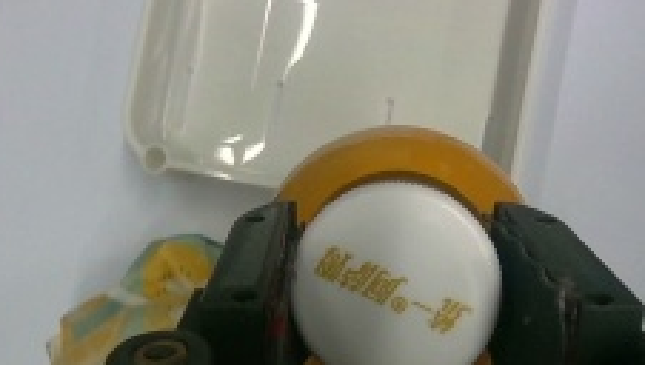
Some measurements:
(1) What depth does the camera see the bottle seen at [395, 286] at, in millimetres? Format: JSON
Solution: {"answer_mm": 89}
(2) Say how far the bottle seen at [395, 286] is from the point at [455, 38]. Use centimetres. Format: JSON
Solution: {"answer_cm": 27.8}
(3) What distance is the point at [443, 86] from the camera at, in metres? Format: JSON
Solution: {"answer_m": 0.341}
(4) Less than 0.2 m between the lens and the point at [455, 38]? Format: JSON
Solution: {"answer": false}
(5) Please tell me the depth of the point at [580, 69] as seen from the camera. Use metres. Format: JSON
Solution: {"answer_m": 0.332}
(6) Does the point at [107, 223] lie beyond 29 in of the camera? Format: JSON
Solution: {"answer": false}
